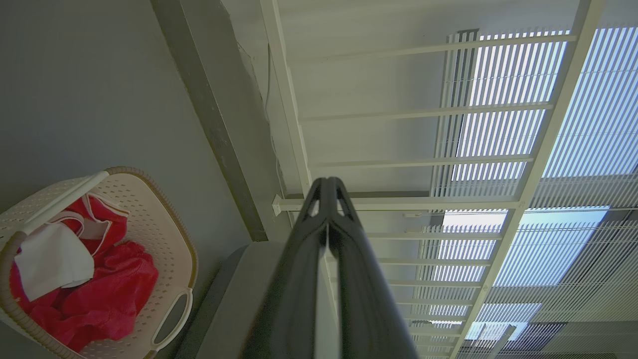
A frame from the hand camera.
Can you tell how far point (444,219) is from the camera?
43.3 inches.

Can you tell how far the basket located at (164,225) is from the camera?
17.6 inches.

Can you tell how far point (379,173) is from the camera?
44.2 inches.

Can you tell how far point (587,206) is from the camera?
42.4 inches.

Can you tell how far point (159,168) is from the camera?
22.4 inches.

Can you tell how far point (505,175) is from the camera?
37.6 inches.

